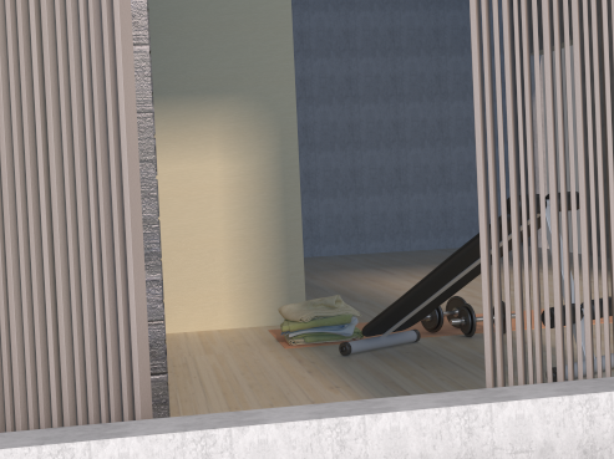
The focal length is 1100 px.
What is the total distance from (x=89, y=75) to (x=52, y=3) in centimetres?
20

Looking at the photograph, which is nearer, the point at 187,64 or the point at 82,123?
the point at 82,123

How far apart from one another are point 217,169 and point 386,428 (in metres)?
3.81

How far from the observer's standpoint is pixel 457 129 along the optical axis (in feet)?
39.6

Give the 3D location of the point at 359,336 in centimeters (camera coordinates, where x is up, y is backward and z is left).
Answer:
(-56, -573, -27)

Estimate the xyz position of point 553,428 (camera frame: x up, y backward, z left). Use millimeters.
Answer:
(-520, -2854, -643)

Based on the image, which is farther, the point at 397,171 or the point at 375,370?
the point at 397,171

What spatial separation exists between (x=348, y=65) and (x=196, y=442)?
9441 mm

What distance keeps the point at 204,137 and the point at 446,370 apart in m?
2.33

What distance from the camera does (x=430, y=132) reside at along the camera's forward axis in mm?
12019

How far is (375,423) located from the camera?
278 centimetres

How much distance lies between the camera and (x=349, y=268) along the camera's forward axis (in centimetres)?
1022

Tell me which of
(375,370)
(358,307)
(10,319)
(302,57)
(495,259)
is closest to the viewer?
(10,319)

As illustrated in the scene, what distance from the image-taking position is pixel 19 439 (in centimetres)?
273

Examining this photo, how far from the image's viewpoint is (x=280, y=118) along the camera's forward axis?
21.2ft

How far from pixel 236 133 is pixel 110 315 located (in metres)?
3.65

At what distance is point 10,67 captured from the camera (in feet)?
9.23

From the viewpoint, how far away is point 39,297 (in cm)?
285

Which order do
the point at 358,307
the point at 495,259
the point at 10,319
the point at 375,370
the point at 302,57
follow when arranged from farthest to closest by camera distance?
the point at 302,57
the point at 358,307
the point at 375,370
the point at 495,259
the point at 10,319

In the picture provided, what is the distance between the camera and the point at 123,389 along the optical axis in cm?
289

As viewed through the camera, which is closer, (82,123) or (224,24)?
(82,123)

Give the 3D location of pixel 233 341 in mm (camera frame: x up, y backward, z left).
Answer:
(-600, -5969, 390)

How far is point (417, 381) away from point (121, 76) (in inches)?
86.0
